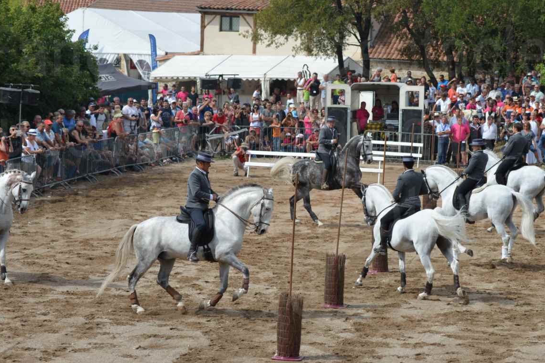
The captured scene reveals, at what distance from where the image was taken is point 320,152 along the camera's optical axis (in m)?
22.6

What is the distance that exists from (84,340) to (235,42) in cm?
4409

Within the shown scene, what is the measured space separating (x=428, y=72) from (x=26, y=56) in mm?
19757

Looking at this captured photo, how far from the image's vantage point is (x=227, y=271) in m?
14.5

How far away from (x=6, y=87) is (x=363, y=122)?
42.9ft

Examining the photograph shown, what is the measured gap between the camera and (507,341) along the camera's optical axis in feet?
42.8

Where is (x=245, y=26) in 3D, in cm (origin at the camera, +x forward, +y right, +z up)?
(5547, -155, 897)

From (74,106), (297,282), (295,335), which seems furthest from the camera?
(74,106)

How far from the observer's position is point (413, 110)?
1334 inches

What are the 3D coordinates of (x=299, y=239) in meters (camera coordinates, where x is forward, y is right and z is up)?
(20.99, 0.60, -1.27)

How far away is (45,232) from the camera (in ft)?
69.9

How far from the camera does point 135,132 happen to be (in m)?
32.9

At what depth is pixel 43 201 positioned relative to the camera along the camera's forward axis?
24.7 m

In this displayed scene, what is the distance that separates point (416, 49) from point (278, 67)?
6.78 meters

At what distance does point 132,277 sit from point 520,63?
29.8 m

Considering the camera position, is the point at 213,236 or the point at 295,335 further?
the point at 213,236

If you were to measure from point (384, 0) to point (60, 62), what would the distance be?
57.9 ft

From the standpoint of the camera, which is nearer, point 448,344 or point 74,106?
point 448,344

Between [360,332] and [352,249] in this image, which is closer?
[360,332]

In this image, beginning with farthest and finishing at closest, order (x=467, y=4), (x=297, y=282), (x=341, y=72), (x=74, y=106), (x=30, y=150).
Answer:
(x=341, y=72) → (x=467, y=4) → (x=74, y=106) → (x=30, y=150) → (x=297, y=282)

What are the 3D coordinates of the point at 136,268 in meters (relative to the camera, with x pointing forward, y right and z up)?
(14.47, -2.05, -1.31)

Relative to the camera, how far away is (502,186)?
18270mm

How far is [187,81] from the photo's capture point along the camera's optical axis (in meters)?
53.1
